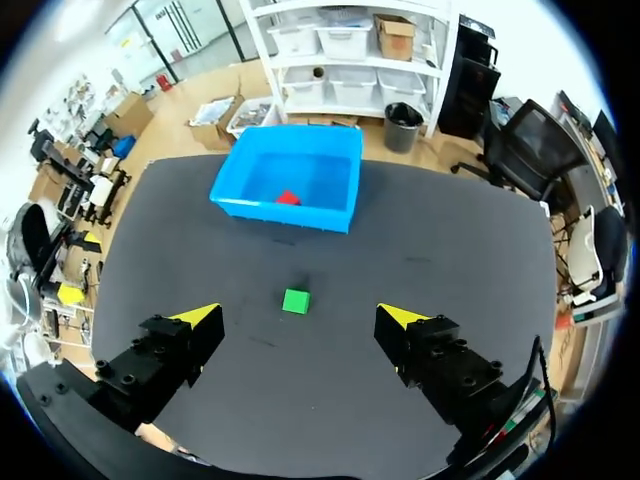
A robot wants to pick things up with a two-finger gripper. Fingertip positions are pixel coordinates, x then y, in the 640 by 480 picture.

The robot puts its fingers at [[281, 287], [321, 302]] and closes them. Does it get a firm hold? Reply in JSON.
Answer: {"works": true}

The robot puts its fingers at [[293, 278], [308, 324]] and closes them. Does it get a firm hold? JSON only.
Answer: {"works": true}

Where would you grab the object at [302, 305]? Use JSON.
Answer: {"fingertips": [[281, 298], [316, 305]]}

